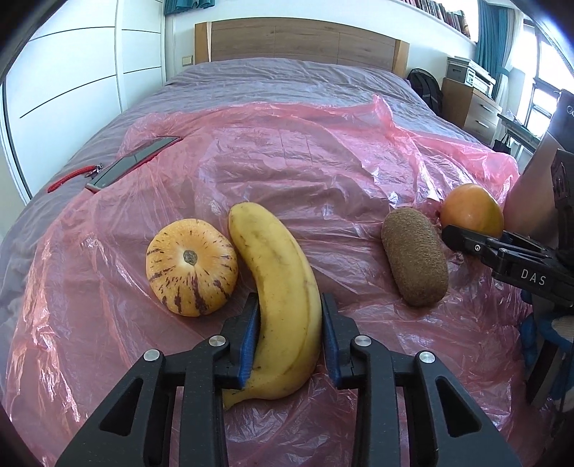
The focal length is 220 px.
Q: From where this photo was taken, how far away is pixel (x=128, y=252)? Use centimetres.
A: 12.1 centimetres
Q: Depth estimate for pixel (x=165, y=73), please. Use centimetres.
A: 108.3 centimetres
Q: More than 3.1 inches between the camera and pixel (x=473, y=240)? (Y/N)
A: Y
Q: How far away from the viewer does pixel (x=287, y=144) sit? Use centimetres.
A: 21.2 centimetres
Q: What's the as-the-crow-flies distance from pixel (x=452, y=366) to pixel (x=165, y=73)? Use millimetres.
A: 1940 millimetres
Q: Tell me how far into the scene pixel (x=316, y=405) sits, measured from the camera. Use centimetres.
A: 8.0 centimetres
